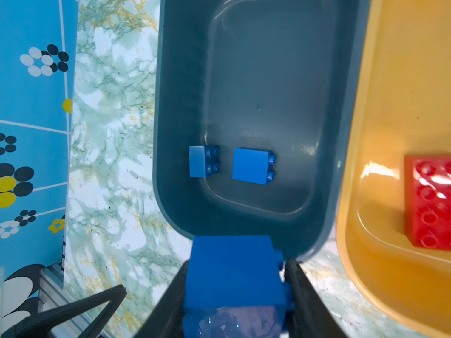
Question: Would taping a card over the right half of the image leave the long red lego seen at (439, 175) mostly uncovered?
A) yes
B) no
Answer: B

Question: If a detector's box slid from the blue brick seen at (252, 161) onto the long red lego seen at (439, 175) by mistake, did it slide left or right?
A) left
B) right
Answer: B

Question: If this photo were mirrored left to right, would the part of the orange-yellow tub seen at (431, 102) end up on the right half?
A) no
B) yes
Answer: A

